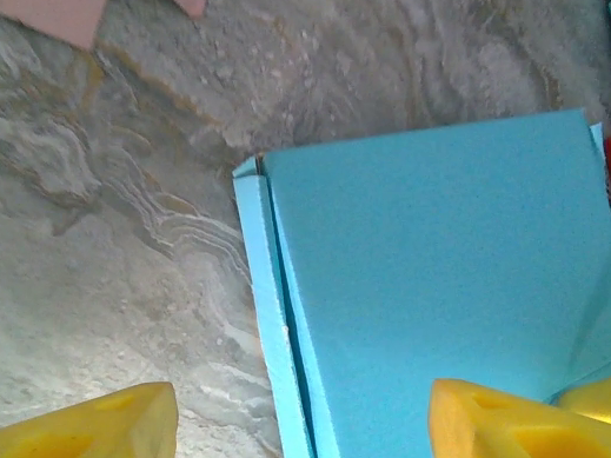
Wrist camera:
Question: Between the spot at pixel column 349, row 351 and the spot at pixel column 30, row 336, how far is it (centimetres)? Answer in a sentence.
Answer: The estimated distance from the spot at pixel column 349, row 351 to the spot at pixel column 30, row 336 is 11.0 cm.

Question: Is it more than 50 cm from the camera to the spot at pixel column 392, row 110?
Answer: no

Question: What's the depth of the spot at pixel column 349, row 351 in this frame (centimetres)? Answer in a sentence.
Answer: Looking through the camera, the spot at pixel column 349, row 351 is about 16.6 cm away.

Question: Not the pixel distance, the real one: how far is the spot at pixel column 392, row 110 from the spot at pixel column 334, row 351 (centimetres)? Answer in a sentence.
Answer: The Euclidean distance from the spot at pixel column 392, row 110 to the spot at pixel column 334, row 351 measures 12.1 cm.

